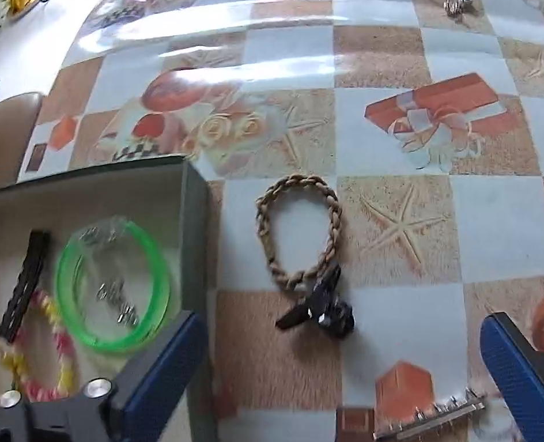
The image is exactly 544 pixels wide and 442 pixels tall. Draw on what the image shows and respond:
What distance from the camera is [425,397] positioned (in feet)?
0.505

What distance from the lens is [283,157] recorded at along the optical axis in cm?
20.9

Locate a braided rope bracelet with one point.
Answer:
(300, 233)

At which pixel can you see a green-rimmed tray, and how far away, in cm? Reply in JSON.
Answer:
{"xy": [197, 224], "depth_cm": 18.6}

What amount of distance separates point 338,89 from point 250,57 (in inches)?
2.80

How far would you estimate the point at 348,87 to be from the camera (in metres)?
0.218

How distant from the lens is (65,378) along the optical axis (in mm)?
179

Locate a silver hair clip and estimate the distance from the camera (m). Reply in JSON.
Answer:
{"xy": [426, 420], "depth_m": 0.148}

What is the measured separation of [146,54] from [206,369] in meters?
0.240

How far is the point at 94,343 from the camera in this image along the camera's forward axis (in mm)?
178

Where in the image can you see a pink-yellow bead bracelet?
(44,367)

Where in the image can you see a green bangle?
(75,316)

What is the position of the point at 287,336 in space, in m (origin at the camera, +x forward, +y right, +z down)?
(0.178, 0.007, 0.059)

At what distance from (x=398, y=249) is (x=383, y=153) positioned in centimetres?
5.8

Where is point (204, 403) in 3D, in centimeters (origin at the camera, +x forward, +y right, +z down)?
(16.1, -3.7, 9.0)

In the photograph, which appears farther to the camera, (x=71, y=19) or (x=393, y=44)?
(x=71, y=19)

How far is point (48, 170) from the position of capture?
244 millimetres

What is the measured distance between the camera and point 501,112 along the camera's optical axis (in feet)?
0.636

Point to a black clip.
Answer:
[23, 282]

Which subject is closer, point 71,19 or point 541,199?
point 541,199

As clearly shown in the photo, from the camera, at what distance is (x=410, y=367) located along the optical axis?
0.161 metres

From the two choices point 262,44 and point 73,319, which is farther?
point 262,44

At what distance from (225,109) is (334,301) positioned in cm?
14.2
